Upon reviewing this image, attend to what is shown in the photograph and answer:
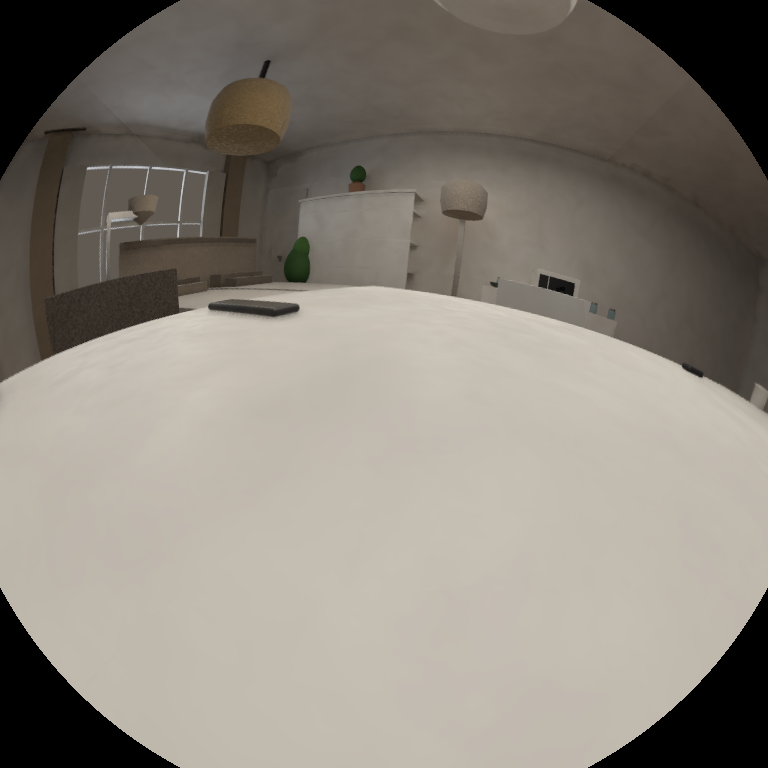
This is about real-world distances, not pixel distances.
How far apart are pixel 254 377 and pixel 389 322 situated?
190 millimetres

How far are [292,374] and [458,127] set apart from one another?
390.5 cm

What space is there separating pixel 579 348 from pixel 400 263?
2.89 m

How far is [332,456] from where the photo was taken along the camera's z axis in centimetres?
8.2

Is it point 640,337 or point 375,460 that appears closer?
point 375,460

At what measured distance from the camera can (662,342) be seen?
2034 mm

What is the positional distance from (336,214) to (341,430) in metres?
3.65

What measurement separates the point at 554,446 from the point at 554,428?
0.02 metres

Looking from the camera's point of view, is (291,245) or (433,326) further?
(291,245)

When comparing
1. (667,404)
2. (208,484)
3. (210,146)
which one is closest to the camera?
(208,484)

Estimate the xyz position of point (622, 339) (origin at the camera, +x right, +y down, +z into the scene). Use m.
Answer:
(3.053, -0.570, 2.335)

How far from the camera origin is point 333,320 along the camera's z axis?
11.01 inches

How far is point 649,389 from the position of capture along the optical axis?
0.607 feet

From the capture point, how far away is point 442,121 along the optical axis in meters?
2.00

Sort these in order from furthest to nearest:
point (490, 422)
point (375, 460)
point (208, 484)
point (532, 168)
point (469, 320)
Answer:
point (532, 168) → point (469, 320) → point (490, 422) → point (375, 460) → point (208, 484)

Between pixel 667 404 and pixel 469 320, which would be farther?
pixel 469 320

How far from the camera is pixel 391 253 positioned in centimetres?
285.6

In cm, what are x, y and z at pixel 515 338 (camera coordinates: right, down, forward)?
(16.4, -5.7, 29.6)

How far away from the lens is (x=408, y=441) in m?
0.09

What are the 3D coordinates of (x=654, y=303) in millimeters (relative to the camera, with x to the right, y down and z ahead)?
(3473, -1033, 1949)

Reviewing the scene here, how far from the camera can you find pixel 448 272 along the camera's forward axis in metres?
3.03

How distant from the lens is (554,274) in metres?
2.11

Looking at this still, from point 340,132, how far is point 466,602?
439.1 cm
